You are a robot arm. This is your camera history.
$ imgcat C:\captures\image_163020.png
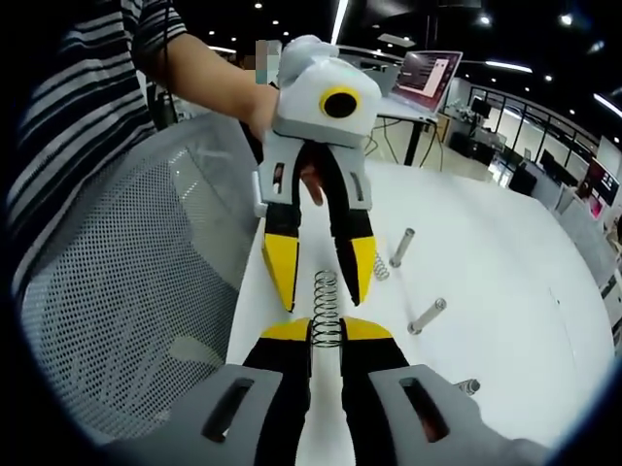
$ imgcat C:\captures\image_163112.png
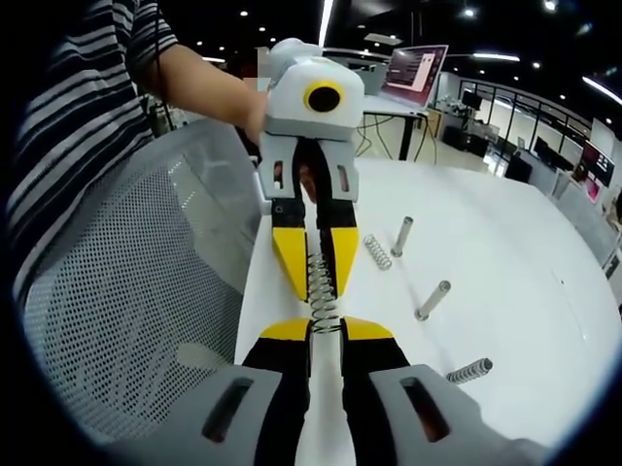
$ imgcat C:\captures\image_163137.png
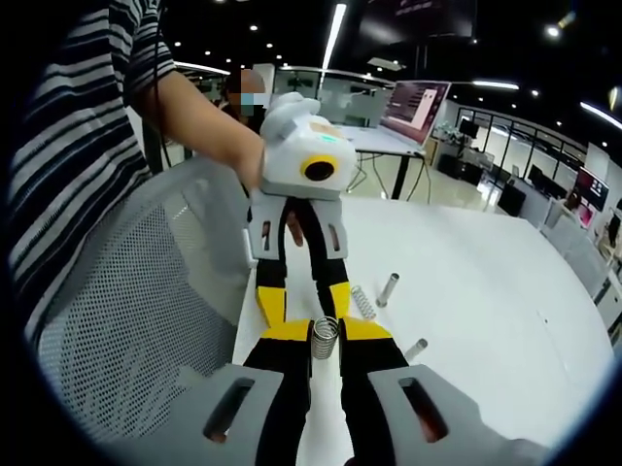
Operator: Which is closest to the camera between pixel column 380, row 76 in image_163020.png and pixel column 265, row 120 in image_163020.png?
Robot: Pixel column 265, row 120 in image_163020.png.
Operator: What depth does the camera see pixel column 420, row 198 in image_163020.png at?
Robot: 404 millimeters.
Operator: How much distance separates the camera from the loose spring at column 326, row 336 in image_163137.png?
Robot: 113 millimeters.
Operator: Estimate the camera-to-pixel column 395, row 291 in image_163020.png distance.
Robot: 226 millimeters.
